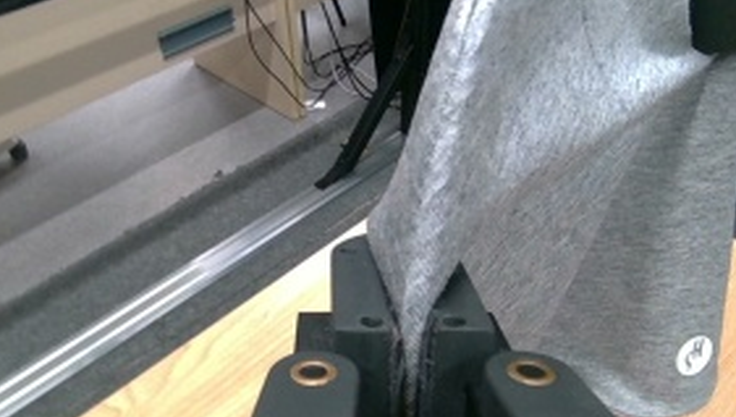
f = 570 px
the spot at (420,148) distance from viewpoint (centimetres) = 9.3
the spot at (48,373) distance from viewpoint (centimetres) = 109.4
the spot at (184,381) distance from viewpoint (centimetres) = 43.4
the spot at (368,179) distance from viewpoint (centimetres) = 155.9
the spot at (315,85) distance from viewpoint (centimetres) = 190.9
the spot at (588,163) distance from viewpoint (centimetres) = 15.8
